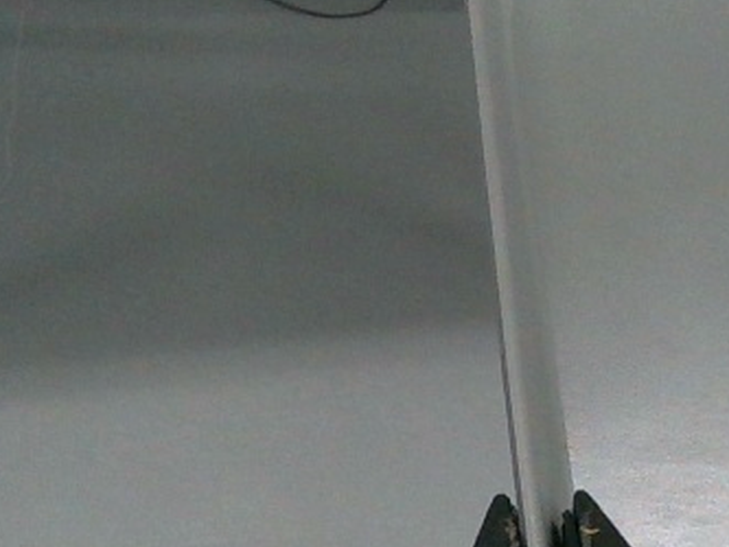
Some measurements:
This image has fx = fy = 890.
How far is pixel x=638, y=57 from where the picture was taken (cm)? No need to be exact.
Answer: About 14cm from the camera.
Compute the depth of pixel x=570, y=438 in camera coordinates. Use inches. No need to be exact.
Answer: 4in.
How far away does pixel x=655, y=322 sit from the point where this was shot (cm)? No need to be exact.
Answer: It's 11cm away.
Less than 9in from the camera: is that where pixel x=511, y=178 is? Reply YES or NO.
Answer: YES
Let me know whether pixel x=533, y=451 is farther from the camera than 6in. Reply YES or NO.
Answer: NO
